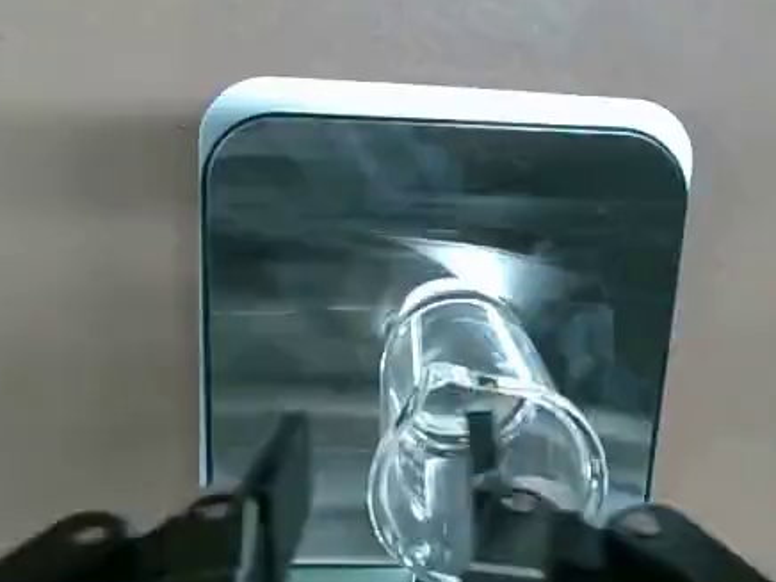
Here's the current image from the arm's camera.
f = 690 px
wrist-cam TCP alignment to the small measuring cup located at (x=431, y=468):
0.9 centimeters right and 0.5 centimeters down
